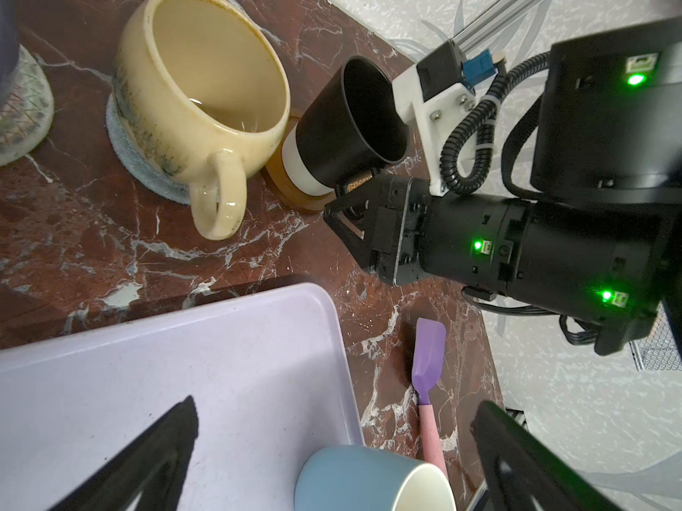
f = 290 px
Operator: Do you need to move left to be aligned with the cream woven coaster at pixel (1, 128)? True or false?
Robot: true
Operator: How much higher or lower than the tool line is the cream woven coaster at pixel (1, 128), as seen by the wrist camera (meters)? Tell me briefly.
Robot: The cream woven coaster at pixel (1, 128) is 0.075 m up.
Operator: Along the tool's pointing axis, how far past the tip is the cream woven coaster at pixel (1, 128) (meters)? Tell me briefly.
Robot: Still 0.116 m.
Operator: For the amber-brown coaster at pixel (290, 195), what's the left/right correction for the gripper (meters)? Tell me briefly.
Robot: Maybe 0.040 m to the left.
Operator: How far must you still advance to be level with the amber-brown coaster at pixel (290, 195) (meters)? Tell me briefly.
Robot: Around 0.222 m to go.
